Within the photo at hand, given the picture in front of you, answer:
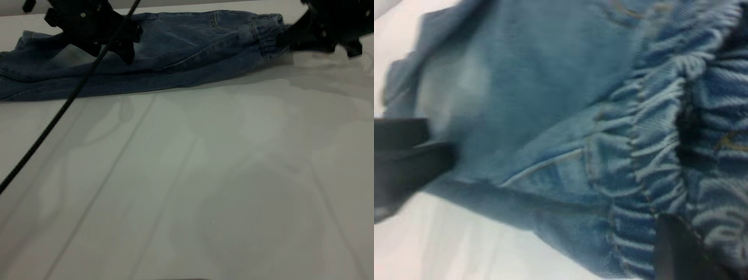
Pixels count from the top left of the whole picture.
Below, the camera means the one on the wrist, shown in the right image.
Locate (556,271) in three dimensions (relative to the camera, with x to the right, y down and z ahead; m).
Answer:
(-0.001, 0.085, 0.235)

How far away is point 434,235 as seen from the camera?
385mm

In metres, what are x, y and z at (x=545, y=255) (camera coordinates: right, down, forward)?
(-0.008, 0.077, 0.246)

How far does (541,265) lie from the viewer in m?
0.247

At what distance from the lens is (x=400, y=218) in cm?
46.5

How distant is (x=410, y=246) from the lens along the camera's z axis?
434mm

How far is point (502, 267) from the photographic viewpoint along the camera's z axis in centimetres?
28.2

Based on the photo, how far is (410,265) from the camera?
0.427 metres

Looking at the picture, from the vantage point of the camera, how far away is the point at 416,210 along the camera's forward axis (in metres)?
0.428

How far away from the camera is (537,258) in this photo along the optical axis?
0.252 m
